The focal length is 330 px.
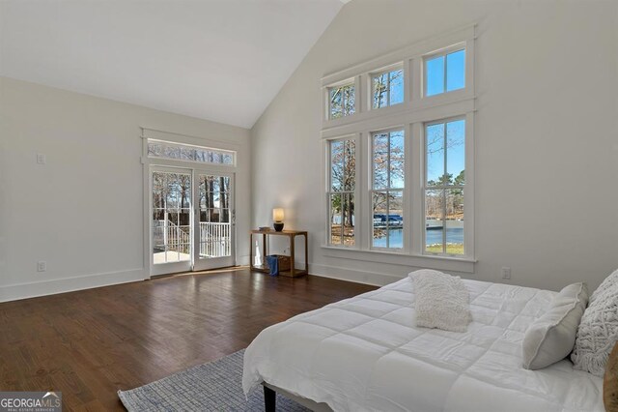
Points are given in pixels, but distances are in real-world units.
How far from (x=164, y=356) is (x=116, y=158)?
3750 millimetres

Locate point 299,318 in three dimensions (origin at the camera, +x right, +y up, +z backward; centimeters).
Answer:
(-5, -63, -186)

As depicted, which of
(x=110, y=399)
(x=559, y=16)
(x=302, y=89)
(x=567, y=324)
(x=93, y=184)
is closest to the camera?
(x=567, y=324)

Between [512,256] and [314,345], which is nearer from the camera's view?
[314,345]

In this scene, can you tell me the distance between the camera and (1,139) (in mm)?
4230

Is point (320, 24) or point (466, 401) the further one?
point (320, 24)

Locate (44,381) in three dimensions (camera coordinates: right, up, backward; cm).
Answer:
(-181, -120, -226)

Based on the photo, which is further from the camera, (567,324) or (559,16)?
(559,16)

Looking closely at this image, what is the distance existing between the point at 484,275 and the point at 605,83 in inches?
91.6

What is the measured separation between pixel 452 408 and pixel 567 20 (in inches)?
164

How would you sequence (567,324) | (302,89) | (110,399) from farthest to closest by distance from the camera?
(302,89) → (110,399) → (567,324)

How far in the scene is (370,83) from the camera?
5191mm

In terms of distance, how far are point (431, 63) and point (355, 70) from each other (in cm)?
119

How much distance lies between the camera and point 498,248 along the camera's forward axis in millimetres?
3904

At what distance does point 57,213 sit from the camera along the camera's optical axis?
15.3 ft

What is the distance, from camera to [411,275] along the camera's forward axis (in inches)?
104

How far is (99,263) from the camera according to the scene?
5.04 metres

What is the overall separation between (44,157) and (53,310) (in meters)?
2.15

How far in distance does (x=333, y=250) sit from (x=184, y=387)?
11.9 feet

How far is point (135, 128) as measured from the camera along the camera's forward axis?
17.9ft

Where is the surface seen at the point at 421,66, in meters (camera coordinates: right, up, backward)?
(1.56, 1.94, -4.59)

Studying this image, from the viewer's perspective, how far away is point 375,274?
501 cm

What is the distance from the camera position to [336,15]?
218 inches
